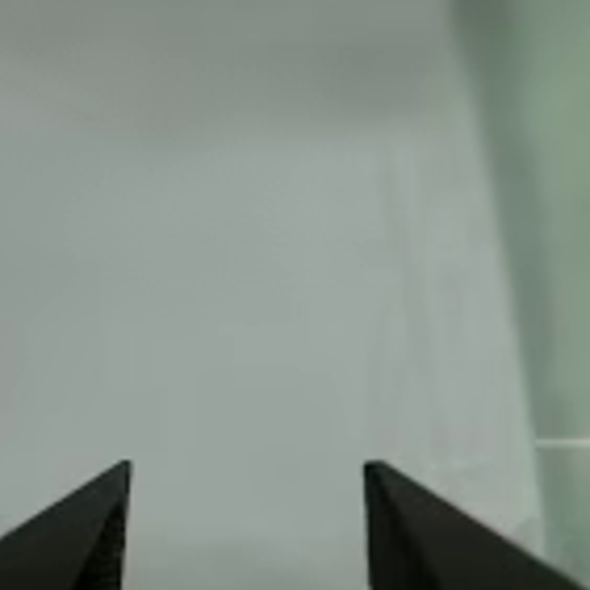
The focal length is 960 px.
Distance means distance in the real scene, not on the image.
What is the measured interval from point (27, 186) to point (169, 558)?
4.60 inches

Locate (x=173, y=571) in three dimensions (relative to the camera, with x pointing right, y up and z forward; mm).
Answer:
(-36, -82, 284)

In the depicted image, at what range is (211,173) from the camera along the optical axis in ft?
0.772

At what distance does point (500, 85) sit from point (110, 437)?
5.71 inches

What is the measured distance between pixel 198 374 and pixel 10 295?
0.059 metres

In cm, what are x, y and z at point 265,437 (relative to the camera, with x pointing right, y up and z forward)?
(-0.8, -3.9, 25.9)

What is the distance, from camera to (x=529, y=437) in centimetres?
23.6

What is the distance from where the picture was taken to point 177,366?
0.848 ft

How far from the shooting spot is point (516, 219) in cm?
21.8

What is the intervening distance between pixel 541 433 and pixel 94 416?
12.3 cm

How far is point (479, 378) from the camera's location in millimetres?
235

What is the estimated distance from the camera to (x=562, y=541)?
245mm

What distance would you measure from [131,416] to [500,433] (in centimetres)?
10.1

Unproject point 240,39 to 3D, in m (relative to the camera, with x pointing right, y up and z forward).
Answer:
(-0.013, 0.059, 0.221)

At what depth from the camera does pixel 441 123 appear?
0.704 ft

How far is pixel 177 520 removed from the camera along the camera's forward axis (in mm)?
277

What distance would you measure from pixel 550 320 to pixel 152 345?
0.103 m

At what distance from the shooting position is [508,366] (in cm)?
23.1
